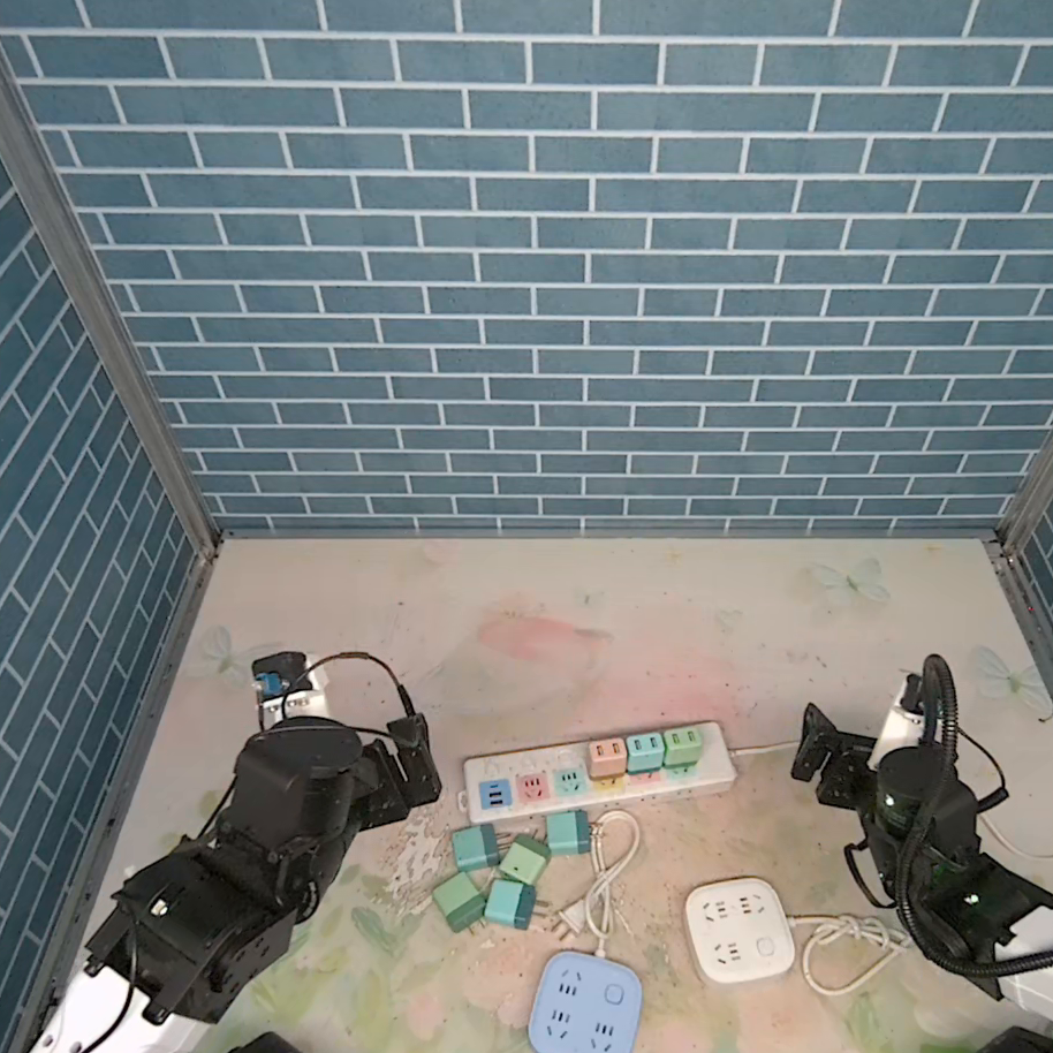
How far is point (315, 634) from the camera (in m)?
1.123
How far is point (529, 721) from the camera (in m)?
1.046
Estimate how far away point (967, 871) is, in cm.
63.6
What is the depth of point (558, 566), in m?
1.205
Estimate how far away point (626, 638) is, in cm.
113.2
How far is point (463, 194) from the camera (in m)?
0.896
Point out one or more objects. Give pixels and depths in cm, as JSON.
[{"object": "blue square power socket", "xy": [588, 1007], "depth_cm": 80.1}]
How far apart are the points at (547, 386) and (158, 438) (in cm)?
51.7
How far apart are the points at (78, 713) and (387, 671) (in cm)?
55.6
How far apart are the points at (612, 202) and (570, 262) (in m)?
0.079
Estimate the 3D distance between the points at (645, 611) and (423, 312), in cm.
47.2
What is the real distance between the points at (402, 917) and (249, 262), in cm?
73.7
